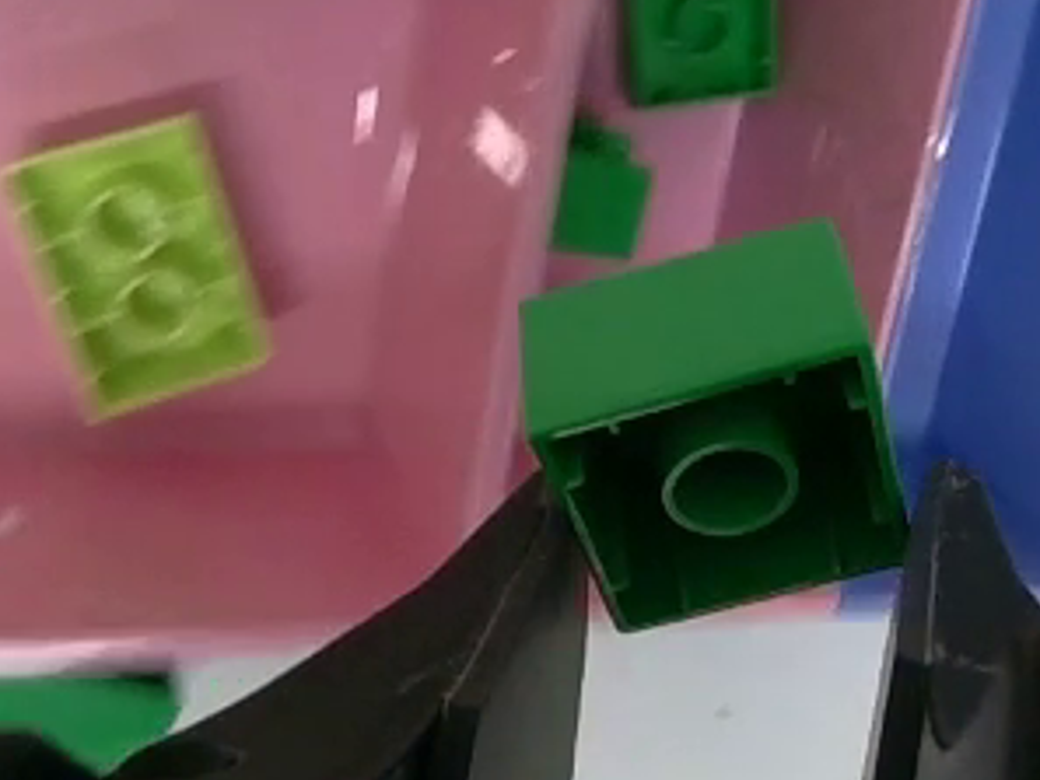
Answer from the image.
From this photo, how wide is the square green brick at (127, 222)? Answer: Roughly 3 centimetres.
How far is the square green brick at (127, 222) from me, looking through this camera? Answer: I'd say 24 centimetres.
